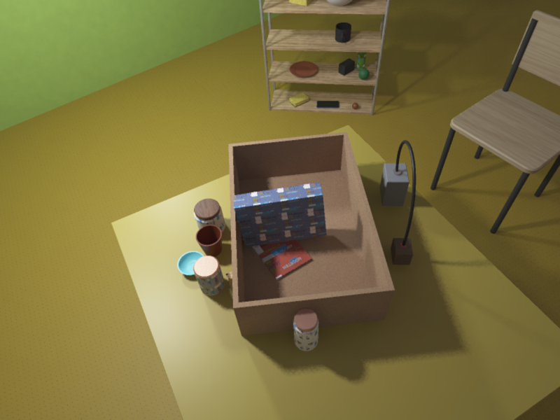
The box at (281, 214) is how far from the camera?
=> 1.24 m
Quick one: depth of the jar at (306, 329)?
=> 1.02 m
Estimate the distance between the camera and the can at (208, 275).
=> 1.16 m
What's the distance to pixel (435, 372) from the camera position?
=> 1.08 m
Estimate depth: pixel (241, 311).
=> 1.05 m
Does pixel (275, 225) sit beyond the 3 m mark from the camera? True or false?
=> False
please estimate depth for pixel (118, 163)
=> 2.58 m
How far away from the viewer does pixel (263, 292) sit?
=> 1.24 m
